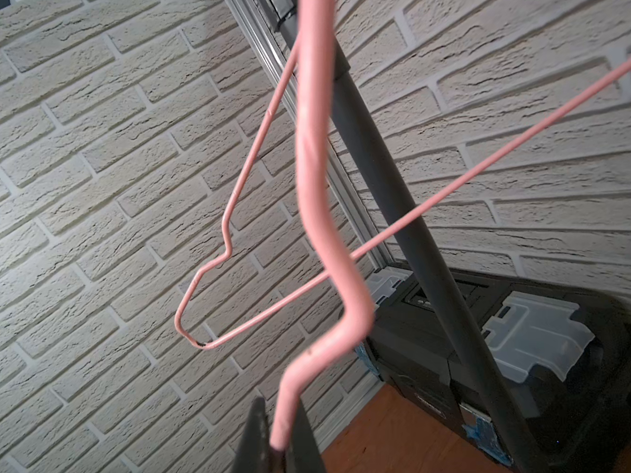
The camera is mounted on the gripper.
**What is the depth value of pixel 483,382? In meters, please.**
0.265 meters

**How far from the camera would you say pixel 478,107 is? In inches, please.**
16.9 inches

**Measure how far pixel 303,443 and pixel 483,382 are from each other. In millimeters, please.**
237 millimeters

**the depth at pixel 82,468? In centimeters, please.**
54.6 centimeters

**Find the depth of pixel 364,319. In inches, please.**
2.5 inches

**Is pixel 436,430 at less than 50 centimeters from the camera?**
no

